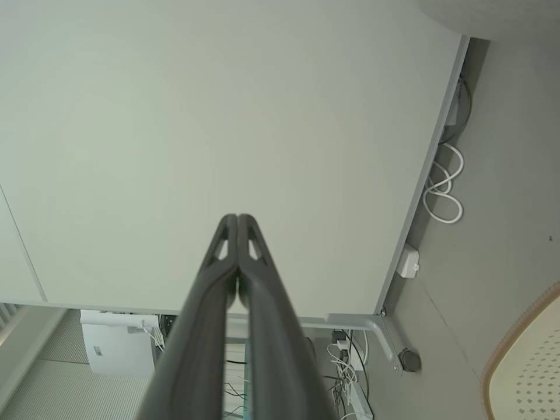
how far away is the spot at pixel (x=277, y=185) from the camera in this shot
0.767 m
How far into the scene is the spot at pixel (x=474, y=366), counting from the camera?
0.689 m
Please tell me the depth of the spot at pixel (x=511, y=321) as seen from the camera.
0.601 m
